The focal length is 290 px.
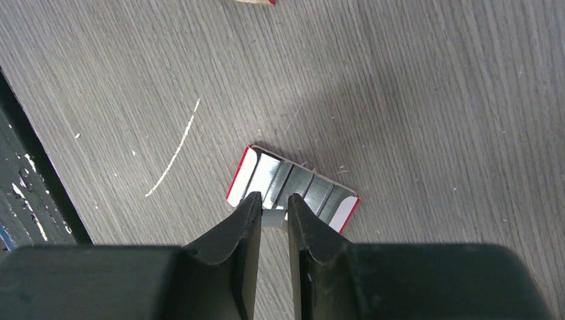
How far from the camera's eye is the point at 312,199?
0.170 meters

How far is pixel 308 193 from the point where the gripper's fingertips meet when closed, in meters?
0.030

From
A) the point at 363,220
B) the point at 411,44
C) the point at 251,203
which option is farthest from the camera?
the point at 363,220

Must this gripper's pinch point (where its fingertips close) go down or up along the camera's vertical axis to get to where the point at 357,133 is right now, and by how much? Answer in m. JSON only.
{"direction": "up", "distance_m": 0.035}

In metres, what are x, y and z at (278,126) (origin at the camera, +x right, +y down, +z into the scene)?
(0.000, -0.022, 0.169)

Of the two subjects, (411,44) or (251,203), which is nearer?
(251,203)

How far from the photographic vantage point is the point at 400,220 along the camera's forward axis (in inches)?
6.71

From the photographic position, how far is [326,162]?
0.169 m

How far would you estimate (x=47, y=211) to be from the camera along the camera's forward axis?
0.218 metres

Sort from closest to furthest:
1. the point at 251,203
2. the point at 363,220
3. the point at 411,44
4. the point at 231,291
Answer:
the point at 231,291 < the point at 251,203 < the point at 411,44 < the point at 363,220

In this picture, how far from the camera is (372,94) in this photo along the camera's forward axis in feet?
0.508

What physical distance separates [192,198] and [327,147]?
9.5cm

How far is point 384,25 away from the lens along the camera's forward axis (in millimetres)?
145

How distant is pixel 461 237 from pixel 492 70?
93 millimetres

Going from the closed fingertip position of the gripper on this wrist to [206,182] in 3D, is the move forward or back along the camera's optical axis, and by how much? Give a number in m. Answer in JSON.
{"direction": "forward", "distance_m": 0.038}

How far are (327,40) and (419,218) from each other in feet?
0.373

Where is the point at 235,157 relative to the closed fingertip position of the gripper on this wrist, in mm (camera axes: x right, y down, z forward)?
(-24, -22, 30)

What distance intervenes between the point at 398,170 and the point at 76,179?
0.715 ft

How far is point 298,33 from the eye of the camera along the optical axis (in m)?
0.154

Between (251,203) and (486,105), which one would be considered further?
(486,105)

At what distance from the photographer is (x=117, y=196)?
203 mm

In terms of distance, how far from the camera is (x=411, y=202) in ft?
0.546

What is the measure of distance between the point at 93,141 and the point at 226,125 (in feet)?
0.319

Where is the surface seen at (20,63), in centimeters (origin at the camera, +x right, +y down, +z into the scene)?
(-17.1, -6.7, 18.9)

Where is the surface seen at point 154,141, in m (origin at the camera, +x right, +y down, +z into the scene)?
(-0.081, -0.014, 0.186)

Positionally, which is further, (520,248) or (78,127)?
(78,127)

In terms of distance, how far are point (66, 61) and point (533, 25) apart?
0.854 feet
